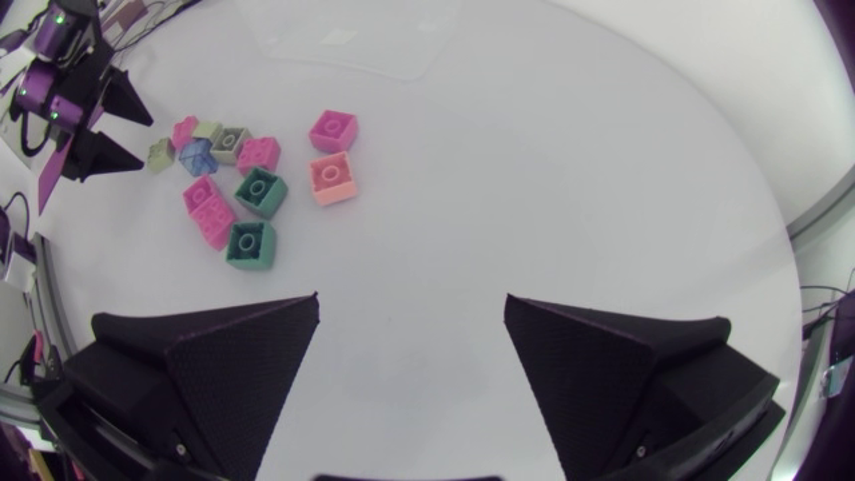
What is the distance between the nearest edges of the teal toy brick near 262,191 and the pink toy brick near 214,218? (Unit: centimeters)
0.9
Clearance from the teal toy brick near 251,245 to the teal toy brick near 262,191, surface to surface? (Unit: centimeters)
0.9
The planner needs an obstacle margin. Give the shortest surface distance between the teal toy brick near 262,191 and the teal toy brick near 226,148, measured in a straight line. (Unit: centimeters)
3.1
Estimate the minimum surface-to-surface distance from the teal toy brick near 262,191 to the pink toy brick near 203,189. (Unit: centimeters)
1.9
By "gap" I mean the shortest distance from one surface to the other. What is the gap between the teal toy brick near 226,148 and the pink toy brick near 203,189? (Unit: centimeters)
2.3
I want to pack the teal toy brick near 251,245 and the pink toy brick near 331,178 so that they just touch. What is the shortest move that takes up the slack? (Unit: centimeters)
3.9
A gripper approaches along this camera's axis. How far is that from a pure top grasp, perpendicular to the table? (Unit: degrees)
23
